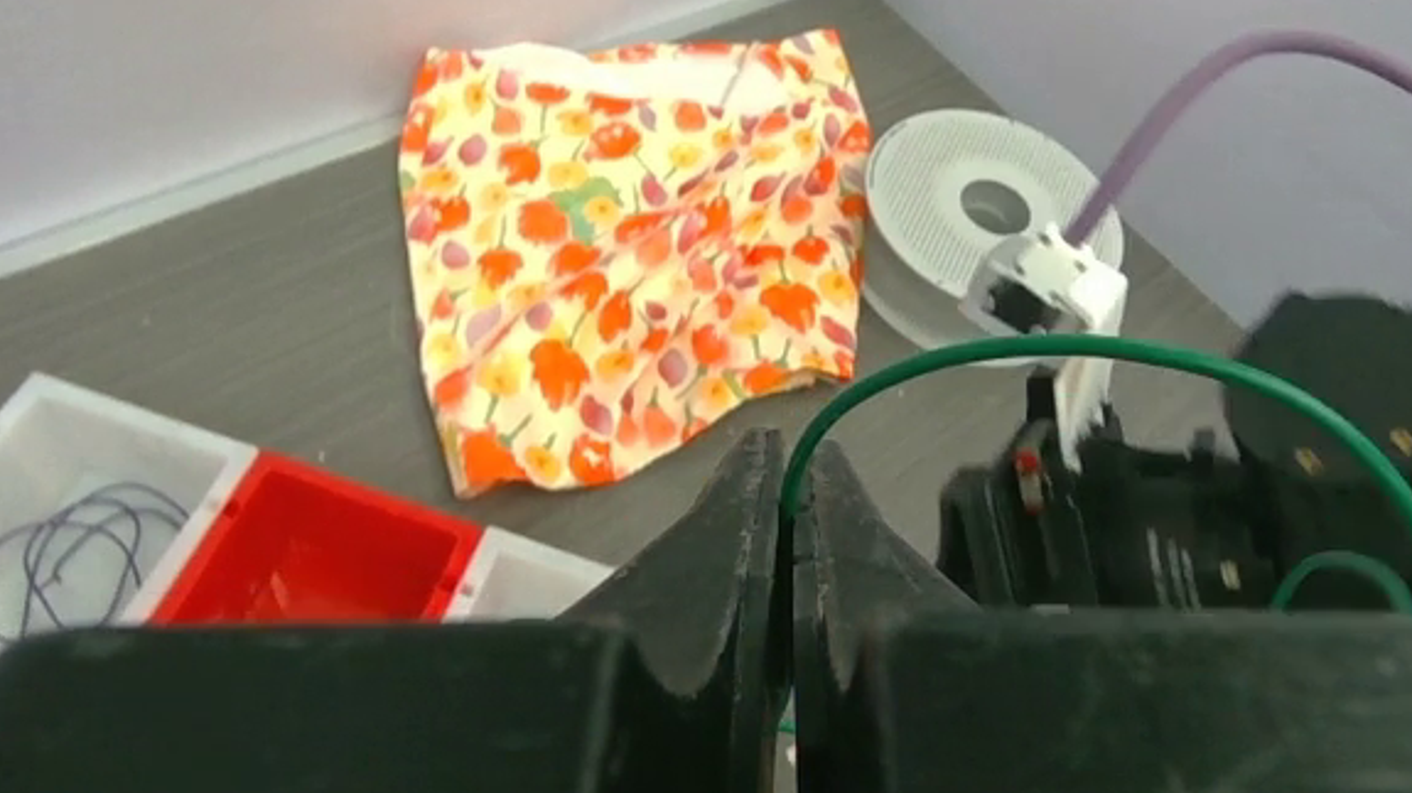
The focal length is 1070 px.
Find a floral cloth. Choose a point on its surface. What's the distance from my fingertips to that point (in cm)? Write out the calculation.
Where the fingertips would meet: at (782, 453), depth ≈ 14.9 cm
Floral cloth: at (629, 214), depth ≈ 76.5 cm
Ahead = object depth - fingertip depth = 76.5 - 14.9 = 61.6 cm
Right of the fingertips ≈ -12.0 cm
Down from the fingertips ≈ -9.8 cm
Distance = sqrt(ahead^2 + right^2 + down^2) = sqrt(61.6^2 + (-12.0)^2 + (-9.8)^2) = 63.5 cm
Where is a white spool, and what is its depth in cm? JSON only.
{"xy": [978, 182], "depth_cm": 79.7}
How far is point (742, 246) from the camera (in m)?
0.774
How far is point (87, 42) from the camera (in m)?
0.615
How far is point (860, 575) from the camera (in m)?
0.091
